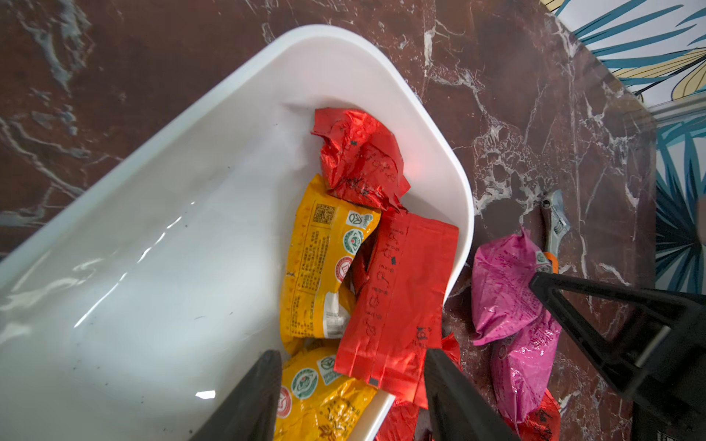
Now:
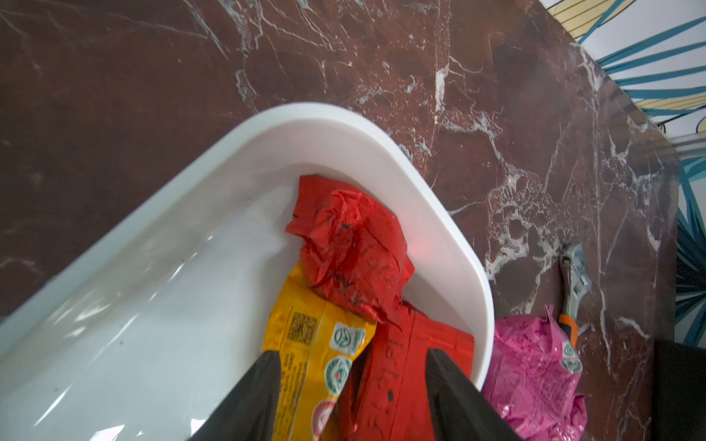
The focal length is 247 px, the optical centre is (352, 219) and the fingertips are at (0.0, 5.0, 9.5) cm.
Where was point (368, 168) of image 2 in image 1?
[371, 92]
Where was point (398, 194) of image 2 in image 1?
[395, 115]
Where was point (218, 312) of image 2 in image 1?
[256, 209]
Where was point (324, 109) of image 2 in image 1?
[339, 31]
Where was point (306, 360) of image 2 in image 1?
[328, 234]
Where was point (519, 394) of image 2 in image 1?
[501, 298]
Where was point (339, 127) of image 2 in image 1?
[351, 47]
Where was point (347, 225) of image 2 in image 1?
[355, 142]
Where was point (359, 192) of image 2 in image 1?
[365, 113]
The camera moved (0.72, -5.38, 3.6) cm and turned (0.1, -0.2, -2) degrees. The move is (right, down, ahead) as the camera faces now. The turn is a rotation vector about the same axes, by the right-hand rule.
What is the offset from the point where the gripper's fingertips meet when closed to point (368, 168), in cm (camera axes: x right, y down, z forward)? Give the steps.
Same point in image 1: (371, 92)
Lens distortion: small, but non-square pixels can throw off triangulation
Depth by eye ≈ 12.8 cm
Right of the camera = (x − centre x) × depth / focal length = (368 − 352) × 12.8 / 247 = 0.8 cm
Down from the camera = (y − centre y) × depth / focal length = (168 − 219) × 12.8 / 247 = -2.6 cm
Offset = (right, down, depth) − fingertips = (0.8, -2.6, 12.8) − (0.0, 5.0, 9.5) = (0.8, -7.6, 3.3) cm
If I closed now, would that point be between the fingertips? no
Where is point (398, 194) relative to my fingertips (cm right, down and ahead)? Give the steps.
Same point in image 1: (395, 115)
Lens distortion: small
With the camera's turn undone = (395, 115) rotated by (-0.1, 0.2, 2) degrees = (399, 117)
Disparity in y = 117 − 194 = -77 px
Pixels from centre = 117 − 219 = -102 px
Depth = (focal length × move down − pixels from centre × move ahead) / disparity = (247 × (-5.38) − (-102) × 3.6) / (-77) = (-1328.86 − (-367.2)) / (-77) = -961.66 / (-77) = 12.5 cm
Right of the camera = (x − centre x) × depth / focal length = (398 − 352) × 12.5 / 247 = 2.3 cm
Down from the camera = (y − centre y) × depth / focal length = (194 − 219) × 12.5 / 247 = -1.3 cm
Offset = (right, down, depth) − fingertips = (2.3, -1.3, 12.5) − (0.0, 5.0, 9.5) = (2.3, -6.3, 3.0) cm
If I closed now, would that point be between the fingertips? no
